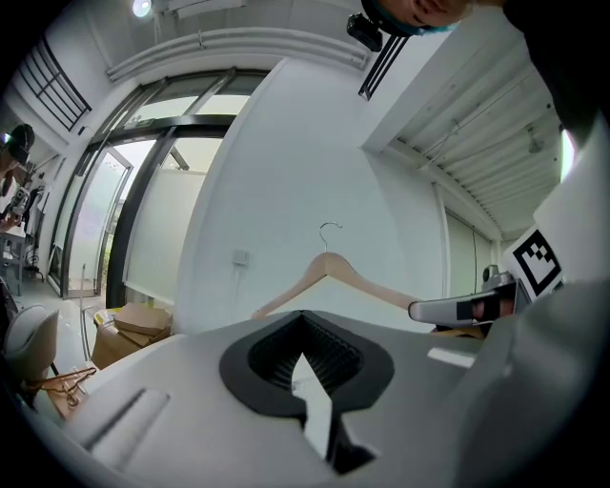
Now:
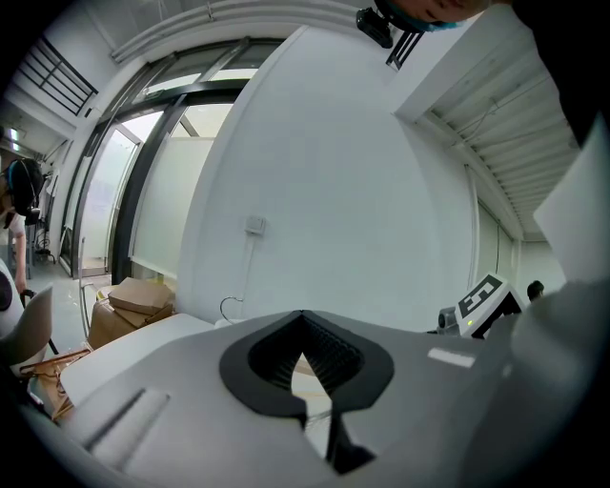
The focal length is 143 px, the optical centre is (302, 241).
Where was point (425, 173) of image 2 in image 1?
[390, 200]
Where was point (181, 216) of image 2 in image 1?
[174, 246]
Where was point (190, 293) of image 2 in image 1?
[186, 316]
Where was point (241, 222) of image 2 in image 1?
[229, 254]
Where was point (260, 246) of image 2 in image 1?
[245, 275]
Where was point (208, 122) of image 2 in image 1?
[197, 155]
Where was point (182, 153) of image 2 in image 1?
[175, 186]
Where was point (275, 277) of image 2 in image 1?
[260, 301]
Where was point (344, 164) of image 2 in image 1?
[315, 201]
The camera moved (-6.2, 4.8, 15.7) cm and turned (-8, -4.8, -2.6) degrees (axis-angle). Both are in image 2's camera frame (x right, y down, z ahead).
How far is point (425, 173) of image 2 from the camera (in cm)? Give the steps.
Same point in image 1: (390, 200)
Lens distortion: too large to triangulate
Depth by eye ≈ 85.9 cm
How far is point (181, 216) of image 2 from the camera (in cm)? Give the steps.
Same point in image 1: (174, 246)
Lens distortion: too large to triangulate
Depth by eye ≈ 99.1 cm
